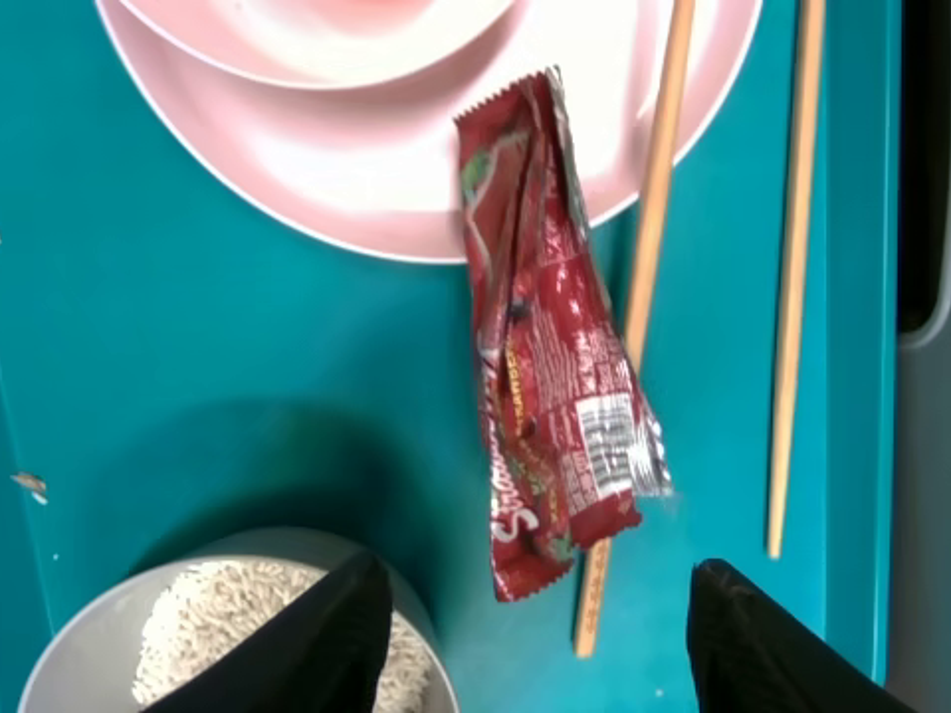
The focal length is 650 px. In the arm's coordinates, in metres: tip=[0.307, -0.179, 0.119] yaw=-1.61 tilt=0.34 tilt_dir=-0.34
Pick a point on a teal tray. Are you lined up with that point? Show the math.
Teal tray: pixel (191, 363)
Where the gripper would land: (511, 456)
Gap right in the picture: about -0.100 m
Gap up in the picture: about 0.017 m
Picture right, in the arm's axes = (cos(yaw), sin(yaw)) = (cos(-1.61), sin(-1.61)) = (-0.039, -0.999)
Picture up, in the arm's axes = (-sin(yaw), cos(yaw)) = (0.999, -0.039)
Move = gap right * picture right + gap up * picture up = -0.100 * (-0.039, -0.999) + 0.017 * (0.999, -0.039) = (0.021, 0.099) m
New position = tip + move = (0.307, -0.179) + (0.021, 0.099) = (0.328, -0.080) m
Distance to move = sqrt(0.021^2 + 0.099^2) = 0.101 m
Lined up (within 0.02 m)? 0.101 >= 0.02, so no
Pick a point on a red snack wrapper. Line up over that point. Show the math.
Red snack wrapper: pixel (569, 424)
Where the gripper would land: (511, 456)
Gap right in the picture: about 0.019 m
Gap up in the picture: about 0.002 m
Picture right, in the arm's axes = (cos(yaw), sin(yaw)) = (cos(-1.61), sin(-1.61)) = (-0.039, -0.999)
Picture up, in the arm's axes = (-sin(yaw), cos(yaw)) = (0.999, -0.039)
Move = gap right * picture right + gap up * picture up = 0.019 * (-0.039, -0.999) + 0.002 * (0.999, -0.039) = (0.001, -0.019) m
New position = tip + move = (0.307, -0.179) + (0.001, -0.019) = (0.308, -0.198) m
Distance to move = sqrt(0.001^2 + (-0.019)^2) = 0.019 m
Lined up before moving (within 0.02 m)? 0.019 < 0.02, so yes
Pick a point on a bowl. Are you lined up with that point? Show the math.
Bowl: pixel (86, 670)
Where the gripper would land: (511, 456)
Gap right in the picture: about -0.121 m
Gap up in the picture: about -0.068 m
Picture right, in the arm's axes = (cos(yaw), sin(yaw)) = (cos(-1.61), sin(-1.61)) = (-0.039, -0.999)
Picture up, in the arm's axes = (-sin(yaw), cos(yaw)) = (0.999, -0.039)
Move = gap right * picture right + gap up * picture up = -0.121 * (-0.039, -0.999) + (-0.068) * (0.999, -0.039) = (-0.063, 0.124) m
New position = tip + move = (0.307, -0.179) + (-0.063, 0.124) = (0.244, -0.055) m
Distance to move = sqrt((-0.063)^2 + 0.124^2) = 0.139 m
Lined up (within 0.02 m)? 0.139 >= 0.02, so no
